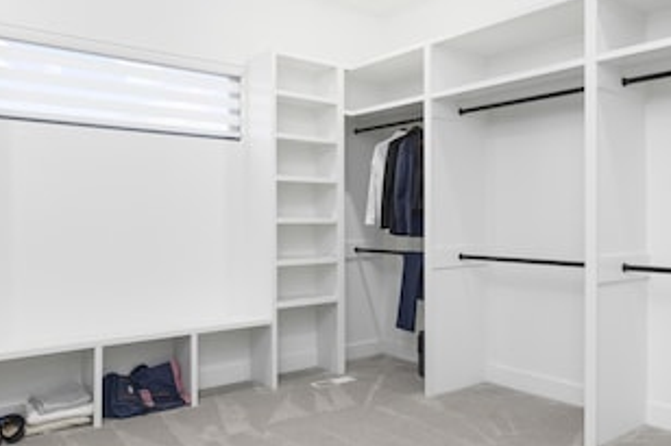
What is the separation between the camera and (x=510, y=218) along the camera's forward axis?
13.0ft

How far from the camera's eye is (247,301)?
425 cm

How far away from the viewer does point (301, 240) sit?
4679mm

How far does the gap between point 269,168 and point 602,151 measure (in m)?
2.15

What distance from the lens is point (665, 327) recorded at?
10.2 feet

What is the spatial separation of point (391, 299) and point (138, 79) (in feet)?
8.12

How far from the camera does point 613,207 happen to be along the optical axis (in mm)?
2949

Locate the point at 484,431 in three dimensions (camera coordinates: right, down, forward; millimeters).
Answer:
(799, 1105, 3177)

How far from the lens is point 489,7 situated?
420 cm

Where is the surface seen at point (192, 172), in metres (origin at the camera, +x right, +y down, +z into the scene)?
(-0.92, -0.33, 4.22)

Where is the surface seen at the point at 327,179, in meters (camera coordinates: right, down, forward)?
(-0.03, -0.31, 4.42)

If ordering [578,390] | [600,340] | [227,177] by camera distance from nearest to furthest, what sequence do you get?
[600,340] → [578,390] → [227,177]

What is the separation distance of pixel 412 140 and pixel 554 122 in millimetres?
982

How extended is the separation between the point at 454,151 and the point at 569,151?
72 cm

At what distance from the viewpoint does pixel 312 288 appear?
4.68m

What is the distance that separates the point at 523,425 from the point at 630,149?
159 centimetres

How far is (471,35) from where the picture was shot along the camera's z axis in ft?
11.9

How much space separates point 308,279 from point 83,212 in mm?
1607

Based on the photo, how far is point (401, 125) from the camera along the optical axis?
15.5ft

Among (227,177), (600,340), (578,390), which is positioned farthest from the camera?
(227,177)

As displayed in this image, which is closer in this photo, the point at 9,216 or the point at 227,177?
the point at 9,216

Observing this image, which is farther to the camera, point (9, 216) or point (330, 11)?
point (330, 11)

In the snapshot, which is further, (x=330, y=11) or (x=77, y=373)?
(x=330, y=11)
